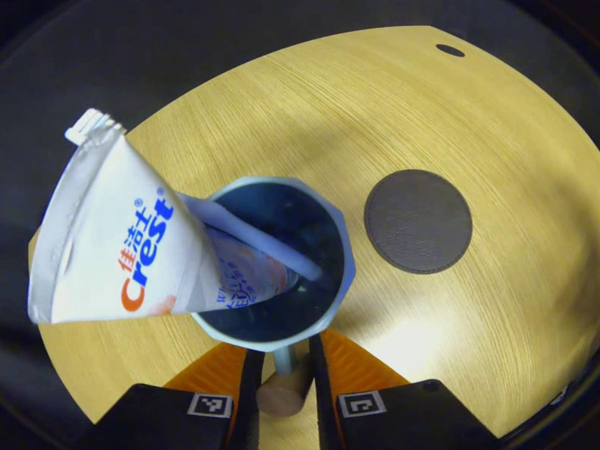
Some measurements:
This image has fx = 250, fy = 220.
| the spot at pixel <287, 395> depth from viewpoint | 8 cm. |
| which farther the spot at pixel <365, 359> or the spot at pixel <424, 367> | The spot at pixel <424, 367>. |
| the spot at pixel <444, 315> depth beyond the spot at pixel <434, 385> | 12 cm. |
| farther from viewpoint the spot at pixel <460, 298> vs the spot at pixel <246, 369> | The spot at pixel <460, 298>. |
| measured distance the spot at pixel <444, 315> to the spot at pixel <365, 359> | 15 cm. |
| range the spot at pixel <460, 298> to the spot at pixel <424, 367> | 8 cm. |
